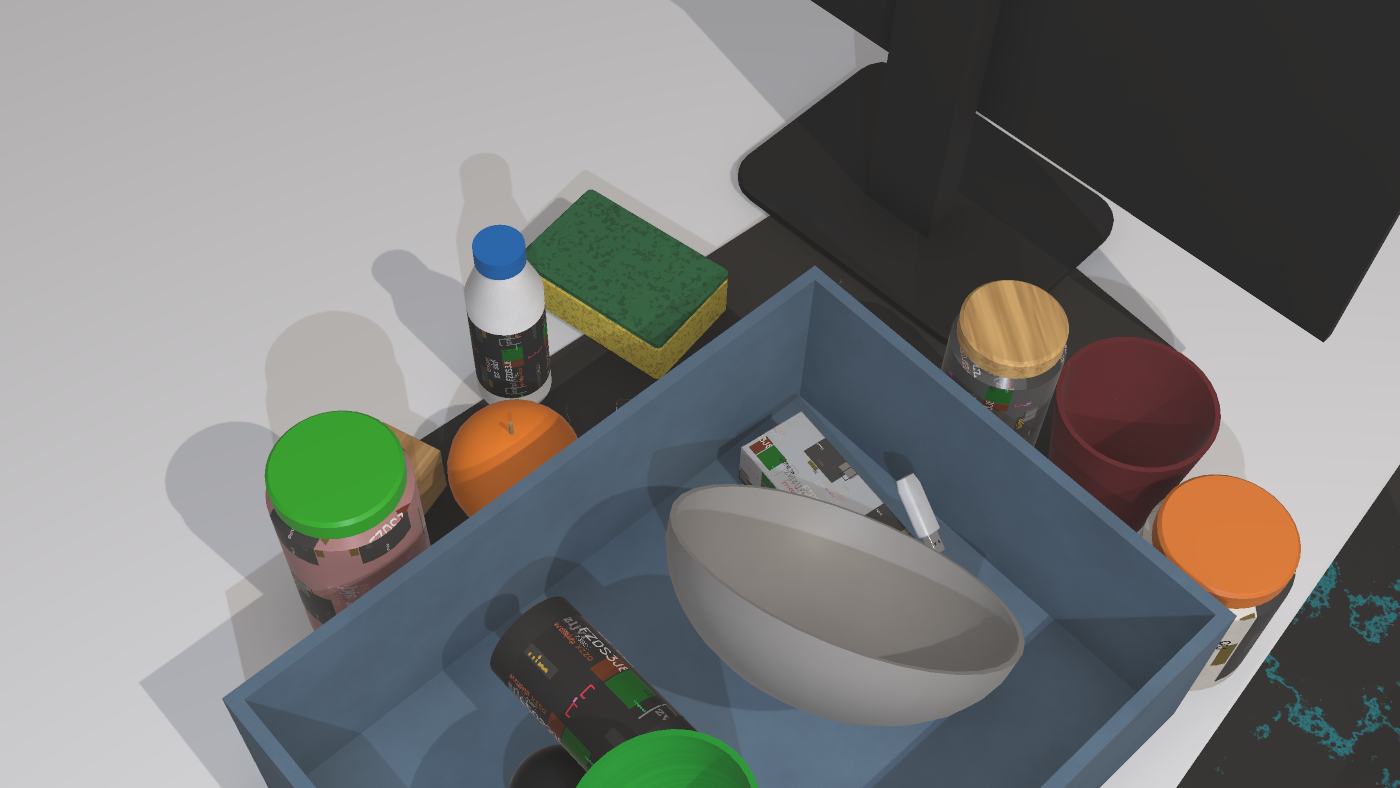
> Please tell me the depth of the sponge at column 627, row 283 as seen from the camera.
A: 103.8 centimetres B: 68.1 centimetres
A: 103.8 centimetres
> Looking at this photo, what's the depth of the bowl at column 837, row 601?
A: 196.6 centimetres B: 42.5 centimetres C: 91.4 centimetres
C: 91.4 centimetres
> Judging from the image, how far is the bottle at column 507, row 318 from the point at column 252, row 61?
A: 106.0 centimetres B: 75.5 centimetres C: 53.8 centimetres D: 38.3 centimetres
D: 38.3 centimetres
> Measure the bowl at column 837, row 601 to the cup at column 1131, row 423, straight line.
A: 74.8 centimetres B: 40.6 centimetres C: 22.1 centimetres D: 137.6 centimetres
C: 22.1 centimetres
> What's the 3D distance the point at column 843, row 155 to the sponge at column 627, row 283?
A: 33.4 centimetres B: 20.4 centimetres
B: 20.4 centimetres
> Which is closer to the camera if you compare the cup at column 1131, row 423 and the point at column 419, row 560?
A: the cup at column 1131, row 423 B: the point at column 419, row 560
B: the point at column 419, row 560
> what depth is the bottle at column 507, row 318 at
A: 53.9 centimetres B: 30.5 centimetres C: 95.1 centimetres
C: 95.1 centimetres
